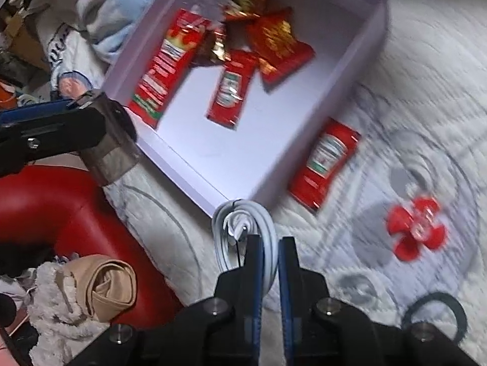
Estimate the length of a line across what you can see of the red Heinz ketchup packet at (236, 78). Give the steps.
Real span ≈ 7.9 cm
Endpoints: (220, 124), (246, 51)
Span in pixels = √((246 − 220)² + (124 − 51)²) = 77 px
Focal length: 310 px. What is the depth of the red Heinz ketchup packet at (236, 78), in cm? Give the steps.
Distance = focal length × real span / span in pixels = 310 × 7.9 / 77 = 31.8 cm
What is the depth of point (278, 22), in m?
0.287
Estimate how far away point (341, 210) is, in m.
0.267
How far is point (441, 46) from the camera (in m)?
0.252
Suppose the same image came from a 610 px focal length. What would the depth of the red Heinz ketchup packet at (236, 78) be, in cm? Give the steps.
Distance = focal length × real span / span in pixels = 610 × 7.9 / 77 = 62.6 cm
